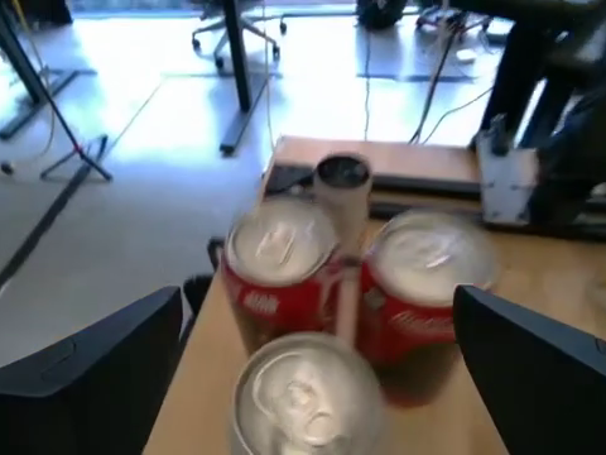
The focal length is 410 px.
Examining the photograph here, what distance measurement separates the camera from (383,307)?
0.625 ft

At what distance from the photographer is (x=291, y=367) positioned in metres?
0.166

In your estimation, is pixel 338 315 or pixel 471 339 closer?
pixel 471 339

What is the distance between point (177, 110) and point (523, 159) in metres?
2.077

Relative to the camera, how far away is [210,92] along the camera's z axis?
2408mm

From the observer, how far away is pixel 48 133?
219.8 cm

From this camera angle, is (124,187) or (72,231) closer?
(72,231)

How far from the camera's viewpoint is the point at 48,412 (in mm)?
53

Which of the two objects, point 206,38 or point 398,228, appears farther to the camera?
point 206,38

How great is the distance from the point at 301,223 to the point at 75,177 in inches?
81.36

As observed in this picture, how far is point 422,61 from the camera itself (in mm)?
2546

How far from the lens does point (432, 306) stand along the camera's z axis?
18.0cm

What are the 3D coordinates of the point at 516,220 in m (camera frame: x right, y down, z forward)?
(0.268, -0.009, 0.530)

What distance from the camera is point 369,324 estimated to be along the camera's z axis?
20.7 cm

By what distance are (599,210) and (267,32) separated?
2797 mm

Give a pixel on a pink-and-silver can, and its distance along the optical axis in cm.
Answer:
(307, 398), 15.8 cm

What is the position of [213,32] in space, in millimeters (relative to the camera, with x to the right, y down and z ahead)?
(-637, -1388, 2870)

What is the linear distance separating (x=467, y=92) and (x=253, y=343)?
2.381 metres
